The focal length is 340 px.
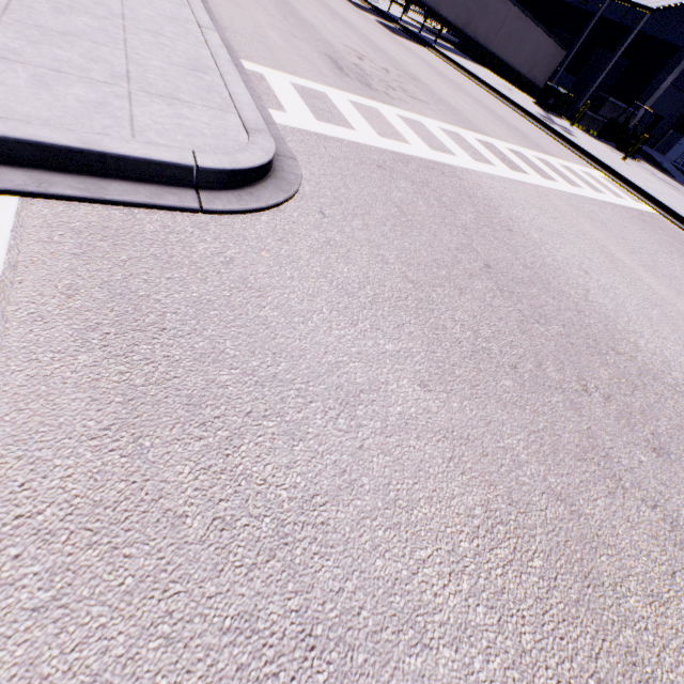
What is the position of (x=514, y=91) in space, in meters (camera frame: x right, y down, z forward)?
(10.57, -15.34, 20.94)

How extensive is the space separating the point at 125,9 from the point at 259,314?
22.2ft

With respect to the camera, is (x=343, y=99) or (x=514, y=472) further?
(x=343, y=99)

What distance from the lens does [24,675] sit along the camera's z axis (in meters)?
1.29

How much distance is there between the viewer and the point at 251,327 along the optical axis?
8.92ft

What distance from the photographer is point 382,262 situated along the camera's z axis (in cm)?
399

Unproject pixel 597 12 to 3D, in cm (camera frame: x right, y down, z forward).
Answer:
(1326, -1708, 1772)

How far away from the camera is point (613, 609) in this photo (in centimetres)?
226

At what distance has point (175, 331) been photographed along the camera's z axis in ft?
8.07

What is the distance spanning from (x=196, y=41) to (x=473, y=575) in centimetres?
839

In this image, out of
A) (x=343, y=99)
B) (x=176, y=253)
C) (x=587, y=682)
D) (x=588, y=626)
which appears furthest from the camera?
(x=343, y=99)

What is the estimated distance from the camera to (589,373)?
4000mm

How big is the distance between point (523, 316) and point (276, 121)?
4882 mm

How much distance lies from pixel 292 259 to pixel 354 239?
3.25 ft

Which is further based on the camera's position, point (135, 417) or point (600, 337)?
point (600, 337)

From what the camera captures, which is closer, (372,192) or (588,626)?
(588,626)

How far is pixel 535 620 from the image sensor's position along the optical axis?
205 centimetres

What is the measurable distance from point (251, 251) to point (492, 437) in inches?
108

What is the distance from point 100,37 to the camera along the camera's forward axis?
4633mm

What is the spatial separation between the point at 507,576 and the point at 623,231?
10.3 meters

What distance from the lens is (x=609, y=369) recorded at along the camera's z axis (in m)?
4.22

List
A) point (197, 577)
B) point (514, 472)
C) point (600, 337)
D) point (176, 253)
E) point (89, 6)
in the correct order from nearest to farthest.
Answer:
point (197, 577)
point (514, 472)
point (176, 253)
point (600, 337)
point (89, 6)

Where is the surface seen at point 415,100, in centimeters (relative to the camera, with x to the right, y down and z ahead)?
(222, -732, 1038)
